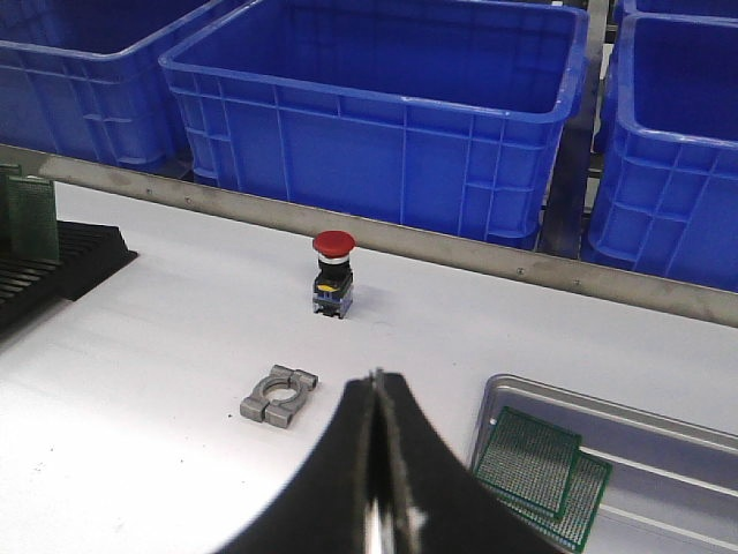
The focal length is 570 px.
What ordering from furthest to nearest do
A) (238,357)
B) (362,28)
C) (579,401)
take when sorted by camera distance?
(362,28) → (238,357) → (579,401)

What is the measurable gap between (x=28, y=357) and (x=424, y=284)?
1.200ft

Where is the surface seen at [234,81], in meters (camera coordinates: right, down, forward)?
(-0.134, -0.186, 0.582)

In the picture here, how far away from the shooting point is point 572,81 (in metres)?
0.555

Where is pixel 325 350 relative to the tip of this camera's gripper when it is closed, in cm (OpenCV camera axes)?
(-3.8, 4.4, 38.4)

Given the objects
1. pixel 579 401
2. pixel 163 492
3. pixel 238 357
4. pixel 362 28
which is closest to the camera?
pixel 163 492

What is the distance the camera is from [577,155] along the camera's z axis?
72.5 centimetres

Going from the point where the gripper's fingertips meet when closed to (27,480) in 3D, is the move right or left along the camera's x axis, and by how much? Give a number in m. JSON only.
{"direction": "left", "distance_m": 0.229}

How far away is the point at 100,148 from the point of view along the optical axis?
71.7cm

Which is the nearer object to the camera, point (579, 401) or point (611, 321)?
point (579, 401)

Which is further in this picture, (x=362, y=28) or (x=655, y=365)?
(x=362, y=28)

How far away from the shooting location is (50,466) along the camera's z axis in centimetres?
39.3

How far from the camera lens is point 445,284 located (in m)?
0.590

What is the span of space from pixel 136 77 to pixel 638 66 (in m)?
0.615

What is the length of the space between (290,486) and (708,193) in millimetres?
523

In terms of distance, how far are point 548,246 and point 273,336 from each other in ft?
0.974

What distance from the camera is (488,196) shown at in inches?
22.43

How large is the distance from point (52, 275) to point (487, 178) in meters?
0.417

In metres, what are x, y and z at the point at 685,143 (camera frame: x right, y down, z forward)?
(0.262, -0.098, 0.470)

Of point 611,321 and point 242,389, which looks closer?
point 242,389

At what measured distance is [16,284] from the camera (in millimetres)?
505

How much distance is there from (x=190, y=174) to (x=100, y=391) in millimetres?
338

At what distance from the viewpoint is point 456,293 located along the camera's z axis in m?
0.577

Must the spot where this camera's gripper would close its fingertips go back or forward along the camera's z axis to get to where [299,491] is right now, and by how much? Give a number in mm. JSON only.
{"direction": "back", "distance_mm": 42}

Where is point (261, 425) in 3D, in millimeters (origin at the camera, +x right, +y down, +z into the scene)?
(-78, 121, 428)

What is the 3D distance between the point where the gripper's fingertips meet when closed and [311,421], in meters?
0.331

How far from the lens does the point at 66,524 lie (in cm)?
35.8
